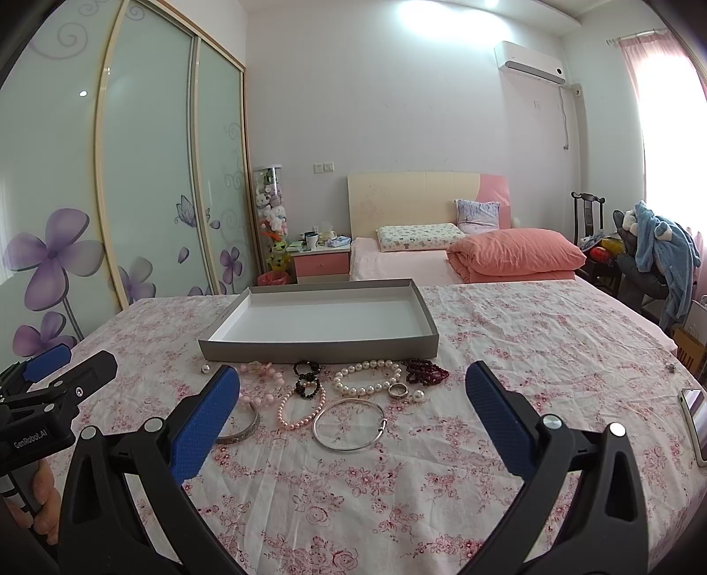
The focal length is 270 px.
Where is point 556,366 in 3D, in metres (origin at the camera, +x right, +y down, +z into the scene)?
(0.268, 0.104, 0.274)

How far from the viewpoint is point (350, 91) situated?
1967 millimetres

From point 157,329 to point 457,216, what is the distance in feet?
7.651

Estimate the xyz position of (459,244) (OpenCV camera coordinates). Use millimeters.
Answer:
(605, -243, 1456)

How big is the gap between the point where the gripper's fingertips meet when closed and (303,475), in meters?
0.145

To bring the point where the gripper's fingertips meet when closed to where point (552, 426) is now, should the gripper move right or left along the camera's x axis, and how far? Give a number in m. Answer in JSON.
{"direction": "right", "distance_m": 0.059}

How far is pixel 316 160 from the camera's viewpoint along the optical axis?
2207 millimetres

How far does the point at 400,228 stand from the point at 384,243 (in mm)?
306

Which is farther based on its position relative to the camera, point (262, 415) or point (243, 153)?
point (243, 153)

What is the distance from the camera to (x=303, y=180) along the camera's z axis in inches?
89.50

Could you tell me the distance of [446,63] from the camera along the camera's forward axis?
1802 millimetres

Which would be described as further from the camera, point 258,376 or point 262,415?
point 258,376

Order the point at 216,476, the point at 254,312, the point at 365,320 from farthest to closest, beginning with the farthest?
the point at 254,312, the point at 365,320, the point at 216,476

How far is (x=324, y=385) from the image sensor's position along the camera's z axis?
1.000 feet

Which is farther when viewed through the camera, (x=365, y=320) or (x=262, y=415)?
(x=365, y=320)

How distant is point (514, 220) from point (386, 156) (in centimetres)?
135.1

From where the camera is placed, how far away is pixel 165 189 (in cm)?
116.4

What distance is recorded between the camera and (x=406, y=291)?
1.684ft

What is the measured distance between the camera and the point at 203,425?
0.075 meters

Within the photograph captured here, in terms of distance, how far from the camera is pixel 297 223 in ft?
7.906

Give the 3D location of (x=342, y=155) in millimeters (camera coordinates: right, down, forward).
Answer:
(-91, -1151, 2188)

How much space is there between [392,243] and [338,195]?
750 millimetres

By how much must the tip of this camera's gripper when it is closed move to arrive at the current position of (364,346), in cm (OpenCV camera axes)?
(1.3, 3.5, 19.7)

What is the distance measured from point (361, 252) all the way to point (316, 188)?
31.71 inches

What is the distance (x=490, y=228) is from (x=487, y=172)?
0.579 meters

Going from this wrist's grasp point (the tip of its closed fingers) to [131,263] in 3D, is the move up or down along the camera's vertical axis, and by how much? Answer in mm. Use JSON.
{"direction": "up", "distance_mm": 142}

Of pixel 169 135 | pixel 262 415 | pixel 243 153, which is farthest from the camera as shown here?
pixel 243 153
